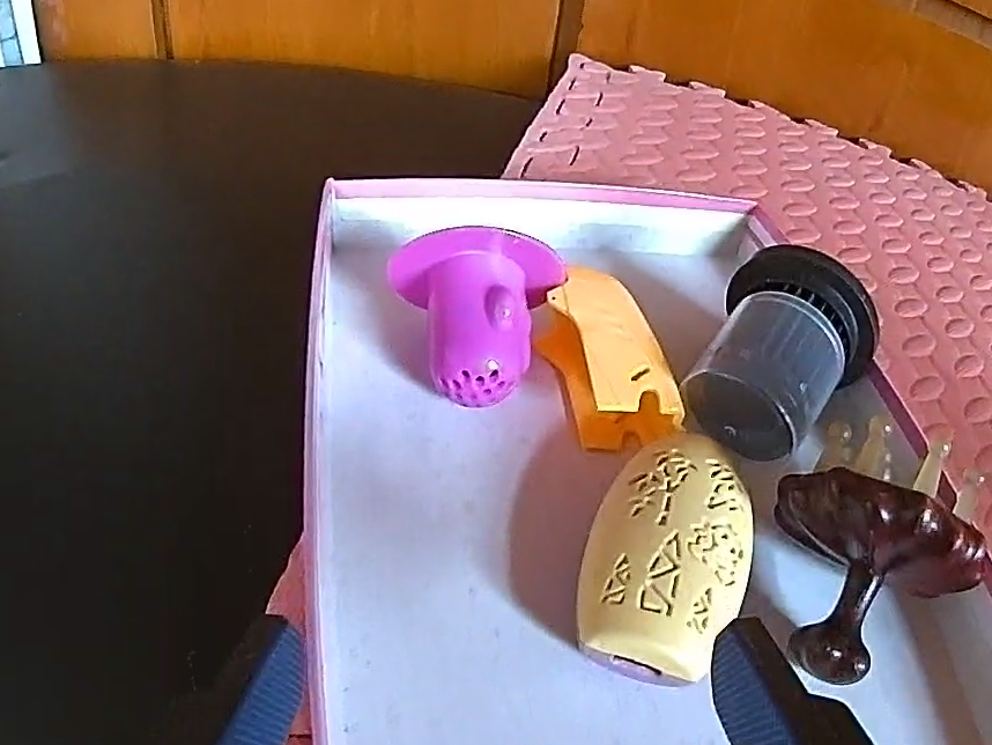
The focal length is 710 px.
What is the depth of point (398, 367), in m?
0.231
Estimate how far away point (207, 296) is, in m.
0.298
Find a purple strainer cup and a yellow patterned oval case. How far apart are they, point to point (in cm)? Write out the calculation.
Purple strainer cup: pixel (475, 282), depth: about 21.1 cm
Yellow patterned oval case: pixel (668, 554), depth: about 16.7 cm
Offset in the image plane: about 8.9 cm
Depth offset = 21.1 - 16.7 = 4.4 cm
Total distance = sqrt(offset in the image plane^2 + depth offset^2) = sqrt(8.9^2 + 4.4^2) = 9.9 cm
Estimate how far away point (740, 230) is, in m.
0.297
